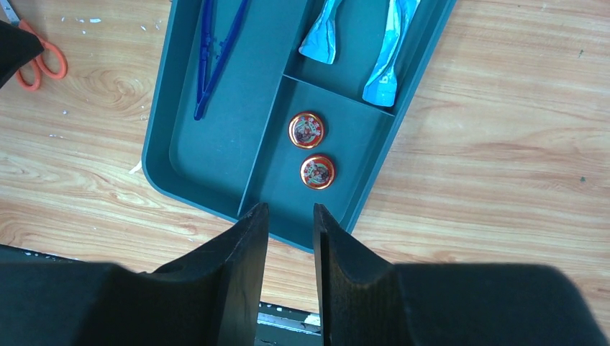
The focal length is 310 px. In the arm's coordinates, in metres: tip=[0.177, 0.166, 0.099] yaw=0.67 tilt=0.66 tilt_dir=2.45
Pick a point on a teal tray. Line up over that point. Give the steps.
Teal tray: at (223, 151)
Where the gripper would land: (310, 174)
Error right in the picture ≈ -0.068 m
Error up in the picture ≈ 0.013 m
Picture right, in the arm's axes = (cos(yaw), sin(yaw)) = (cos(0.67), sin(0.67)) = (0.784, 0.621)
Picture up, in the arm's axes = (-sin(yaw), cos(yaw)) = (-0.621, 0.784)
Move = error right · picture right + error up · picture up = -0.068 · (0.784, 0.621) + 0.013 · (-0.621, 0.784) = (-0.061, -0.032) m
New position = tip + move = (0.177, 0.166) + (-0.061, -0.032) = (0.116, 0.134) m
Length of the move = √((-0.061)² + (-0.032)²) = 0.069 m
Lined up already (within 0.02 m)? 0.069 ≥ 0.02, so no
